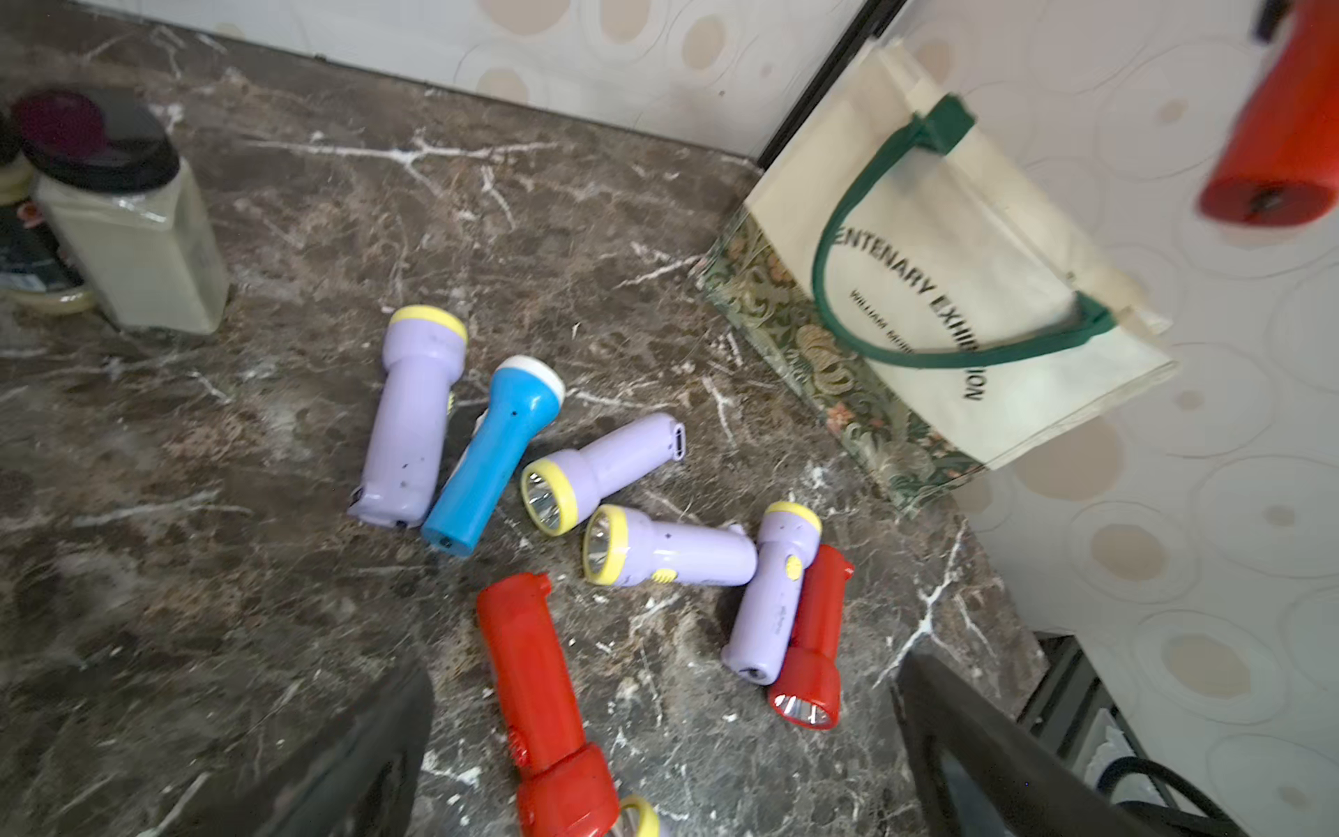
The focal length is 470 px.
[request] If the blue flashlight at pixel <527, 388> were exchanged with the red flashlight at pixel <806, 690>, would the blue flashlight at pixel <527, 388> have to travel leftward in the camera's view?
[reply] No
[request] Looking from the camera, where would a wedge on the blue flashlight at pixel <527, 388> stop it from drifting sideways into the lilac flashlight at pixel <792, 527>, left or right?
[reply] Right
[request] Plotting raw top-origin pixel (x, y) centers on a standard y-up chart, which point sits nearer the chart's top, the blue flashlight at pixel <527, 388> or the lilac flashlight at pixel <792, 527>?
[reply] The lilac flashlight
